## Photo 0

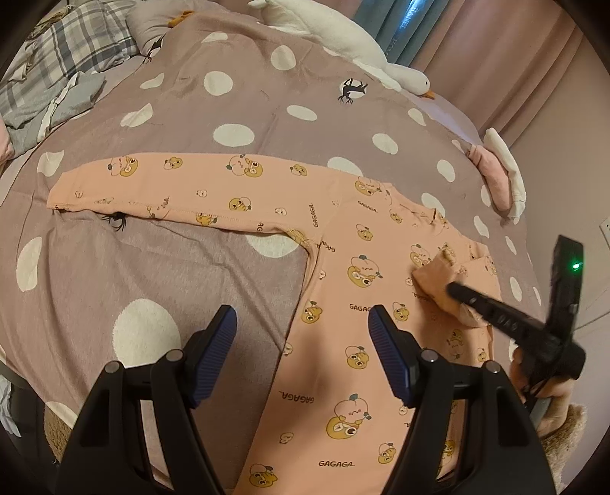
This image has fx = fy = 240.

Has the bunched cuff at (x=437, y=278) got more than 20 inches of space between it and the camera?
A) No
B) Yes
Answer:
A
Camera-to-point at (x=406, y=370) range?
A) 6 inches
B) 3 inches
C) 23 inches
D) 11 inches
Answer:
B
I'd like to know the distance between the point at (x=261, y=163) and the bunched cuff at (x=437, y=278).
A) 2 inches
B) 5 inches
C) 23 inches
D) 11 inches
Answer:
D
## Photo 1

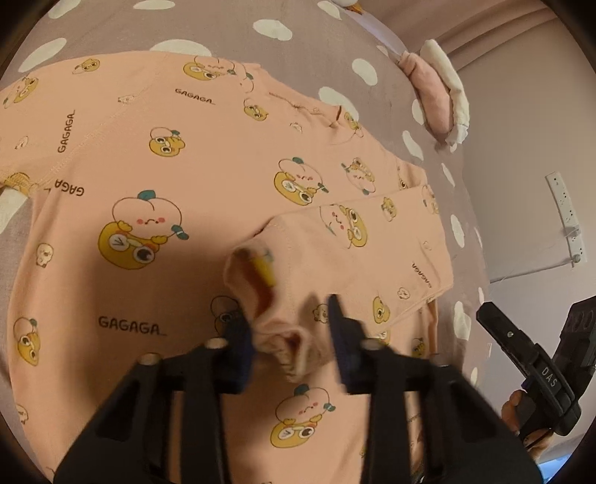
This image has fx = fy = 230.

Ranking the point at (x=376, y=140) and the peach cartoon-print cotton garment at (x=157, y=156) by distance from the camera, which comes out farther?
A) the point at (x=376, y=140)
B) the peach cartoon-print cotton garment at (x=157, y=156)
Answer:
A
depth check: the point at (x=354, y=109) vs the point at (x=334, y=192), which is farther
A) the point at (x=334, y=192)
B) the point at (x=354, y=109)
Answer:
B
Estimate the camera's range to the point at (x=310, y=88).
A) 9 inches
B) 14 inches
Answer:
A
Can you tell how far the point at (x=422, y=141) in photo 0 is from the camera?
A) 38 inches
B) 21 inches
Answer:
B
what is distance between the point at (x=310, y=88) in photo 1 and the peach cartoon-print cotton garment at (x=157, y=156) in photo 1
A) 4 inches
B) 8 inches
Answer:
B
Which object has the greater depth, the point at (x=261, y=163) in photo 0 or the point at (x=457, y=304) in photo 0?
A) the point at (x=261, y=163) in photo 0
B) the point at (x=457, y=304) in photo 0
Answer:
A
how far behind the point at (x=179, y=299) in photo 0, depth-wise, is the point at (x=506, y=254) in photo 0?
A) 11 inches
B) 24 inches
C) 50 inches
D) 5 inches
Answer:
A
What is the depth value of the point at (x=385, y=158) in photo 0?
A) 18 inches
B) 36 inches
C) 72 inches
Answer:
A
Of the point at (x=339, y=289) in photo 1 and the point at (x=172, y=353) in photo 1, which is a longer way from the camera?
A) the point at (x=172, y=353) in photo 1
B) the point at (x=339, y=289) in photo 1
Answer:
B
